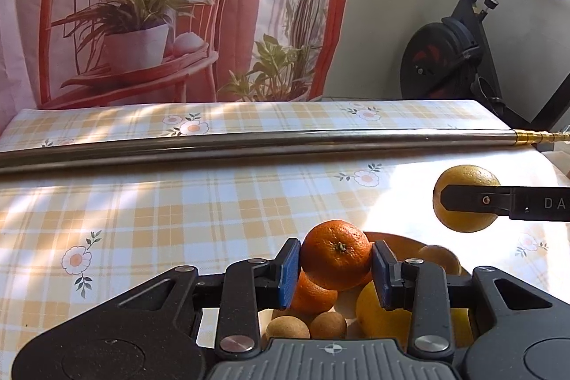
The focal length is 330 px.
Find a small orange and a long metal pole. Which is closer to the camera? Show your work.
Small orange: at (336, 251), depth ~ 13.3 cm
Long metal pole: at (268, 143), depth ~ 36.1 cm
Depths: 13.3 < 36.1
Closer to the camera: small orange
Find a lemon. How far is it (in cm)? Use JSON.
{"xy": [463, 173], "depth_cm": 24.0}
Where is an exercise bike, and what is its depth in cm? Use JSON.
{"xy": [446, 62], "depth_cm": 121.9}
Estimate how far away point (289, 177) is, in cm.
35.6
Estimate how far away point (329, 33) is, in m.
1.00
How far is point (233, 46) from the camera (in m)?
0.74
